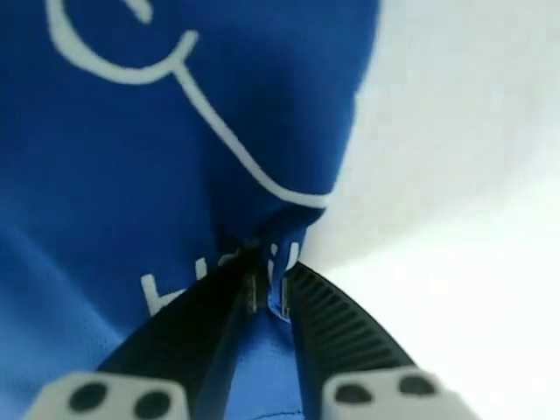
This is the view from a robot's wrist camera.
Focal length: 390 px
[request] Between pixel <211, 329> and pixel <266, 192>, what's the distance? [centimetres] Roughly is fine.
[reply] around 5 cm
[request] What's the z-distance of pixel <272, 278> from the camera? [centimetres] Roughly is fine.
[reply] around 13 cm
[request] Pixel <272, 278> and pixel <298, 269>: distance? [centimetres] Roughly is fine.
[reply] around 1 cm
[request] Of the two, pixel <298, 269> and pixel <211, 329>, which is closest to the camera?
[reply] pixel <211, 329>
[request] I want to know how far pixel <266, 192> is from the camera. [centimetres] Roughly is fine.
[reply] around 12 cm
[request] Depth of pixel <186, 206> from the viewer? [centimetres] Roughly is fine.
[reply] around 12 cm
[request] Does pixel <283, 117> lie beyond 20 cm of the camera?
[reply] no
